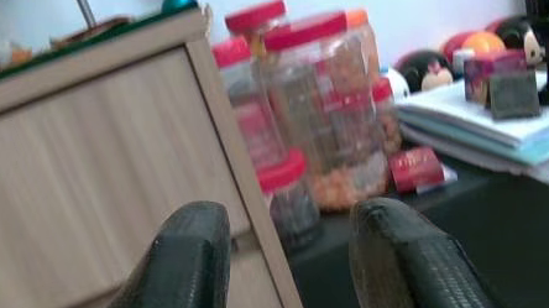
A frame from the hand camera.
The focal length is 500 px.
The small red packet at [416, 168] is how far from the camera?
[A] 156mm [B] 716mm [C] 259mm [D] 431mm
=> [B]
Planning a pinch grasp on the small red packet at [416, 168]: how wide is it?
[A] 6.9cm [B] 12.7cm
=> [A]
